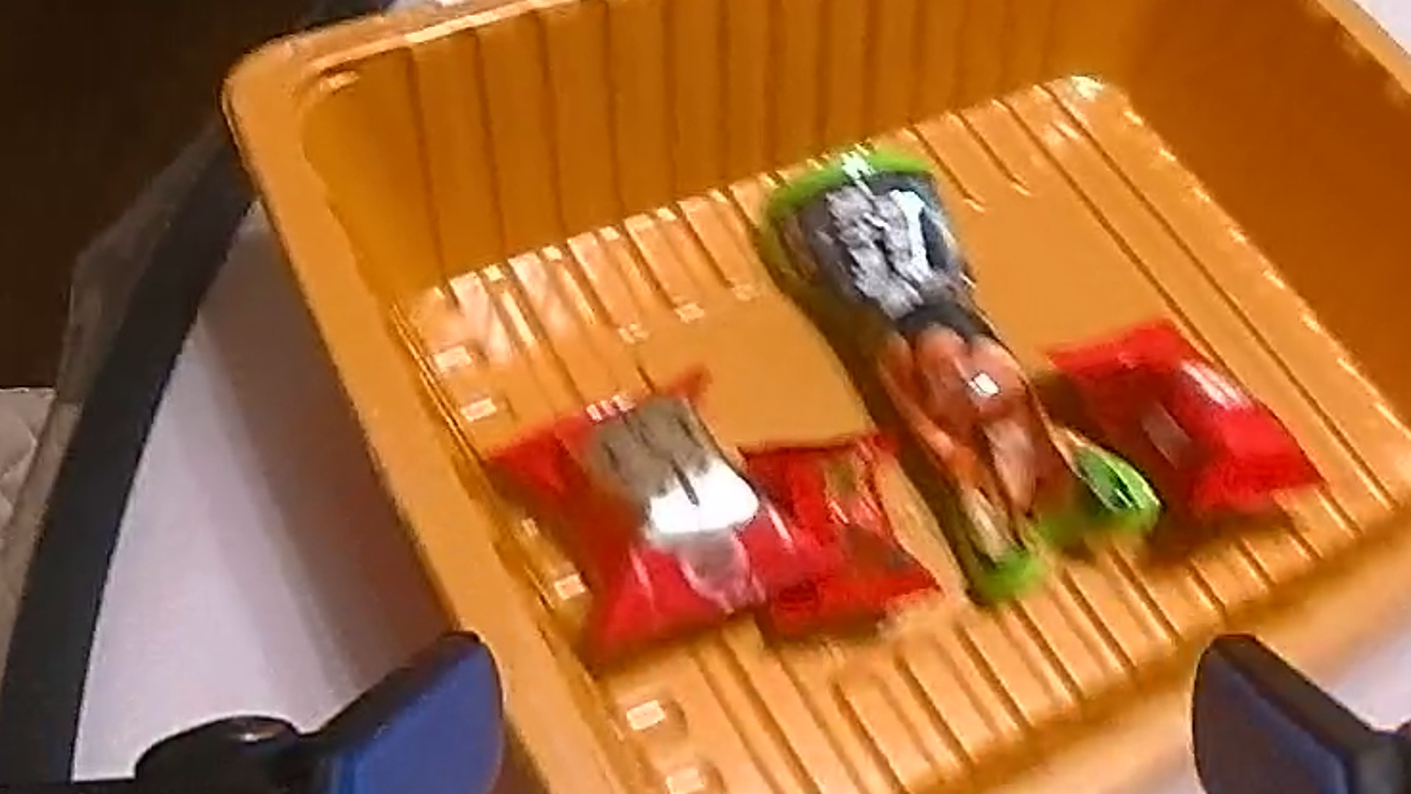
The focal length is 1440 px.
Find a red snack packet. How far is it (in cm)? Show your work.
Position in the image: (1212, 451)
Edges: (1093, 341), (1268, 504)
Span in pixels = √((1268 − 1093)² + (504 − 341)²) = 239 px
Physical span ≈ 5.6 cm
Distance = focal length × physical span / span in pixels = 1440 × 5.6 / 239 = 33.7 cm
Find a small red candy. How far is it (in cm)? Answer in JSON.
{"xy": [817, 486], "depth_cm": 29.9}
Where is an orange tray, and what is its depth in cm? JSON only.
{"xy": [508, 192], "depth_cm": 33.3}
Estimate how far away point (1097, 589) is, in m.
0.316
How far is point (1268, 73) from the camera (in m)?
0.381
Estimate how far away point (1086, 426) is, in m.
0.343
